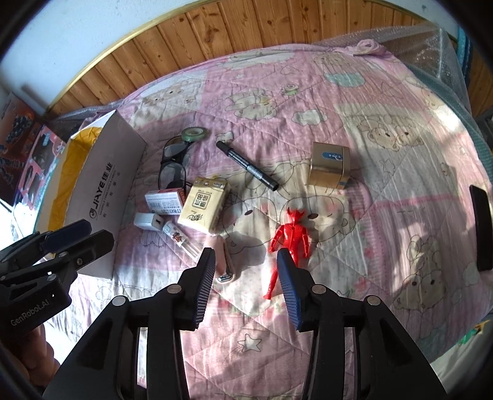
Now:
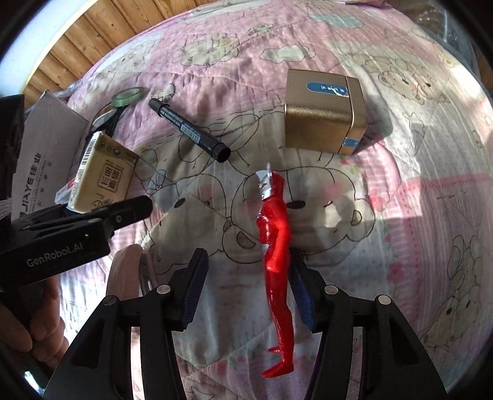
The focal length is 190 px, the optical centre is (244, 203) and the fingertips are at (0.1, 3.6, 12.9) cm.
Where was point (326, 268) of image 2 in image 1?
[328, 248]
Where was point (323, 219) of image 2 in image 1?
[326, 223]
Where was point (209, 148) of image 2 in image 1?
[268, 183]
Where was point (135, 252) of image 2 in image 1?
[220, 239]
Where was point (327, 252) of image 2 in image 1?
[328, 240]
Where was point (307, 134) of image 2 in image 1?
[320, 179]
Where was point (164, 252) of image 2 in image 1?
[238, 240]
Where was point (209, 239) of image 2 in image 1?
[266, 233]
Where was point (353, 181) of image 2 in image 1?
[343, 203]
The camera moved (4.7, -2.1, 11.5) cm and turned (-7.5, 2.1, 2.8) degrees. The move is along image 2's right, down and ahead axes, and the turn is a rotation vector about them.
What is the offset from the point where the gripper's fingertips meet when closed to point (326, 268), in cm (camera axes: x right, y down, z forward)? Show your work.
Match in image 1: (328, 248)
Lens distortion: noticeable, but triangulation still works here
Corrected for the turn = (328, 248) rotated by (7.5, -2.1, -2.8) degrees = (320, 218)
Parallax in y = 218 - 268 = -50 px
Pixels from centre = 218 - 203 = 15 px
Depth = (focal length * move down - pixels from centre * move ahead) / parallax = (190 * (-2.1) - 15 * 11.5) / (-50) = (-399 - 172.5) / (-50) = -571.5 / (-50) = 11.4 cm
Right of the camera ≈ 5.5 cm
Down from the camera ≈ 4.3 cm
Offset = (right, down, depth) - fingertips = (5.5, 4.3, 11.4) - (0.1, 3.6, 12.9) = (5.4, 0.7, -1.5) cm
Is that point where the fingertips would close? no
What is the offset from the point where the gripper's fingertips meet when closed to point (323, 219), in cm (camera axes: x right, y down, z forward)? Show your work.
Match in image 1: (326, 223)
Lens distortion: small
Corrected for the turn = (326, 223) rotated by (7.5, -2.1, -2.8) degrees = (318, 194)
Parallax in y = 194 - 219 = -25 px
Pixels from centre = 194 - 203 = -9 px
Depth = (focal length * move down - pixels from centre * move ahead) / parallax = (190 * (-2.1) - (-9) * 11.5) / (-25) = (-399 - (-103.5)) / (-25) = -295.5 / (-25) = 11.8 cm
Right of the camera ≈ 5.3 cm
Down from the camera ≈ 1.1 cm
Offset = (right, down, depth) - fingertips = (5.3, 1.1, 11.8) - (0.1, 3.6, 12.9) = (5.2, -2.5, -1.1) cm
Is that point where the fingertips would close? no
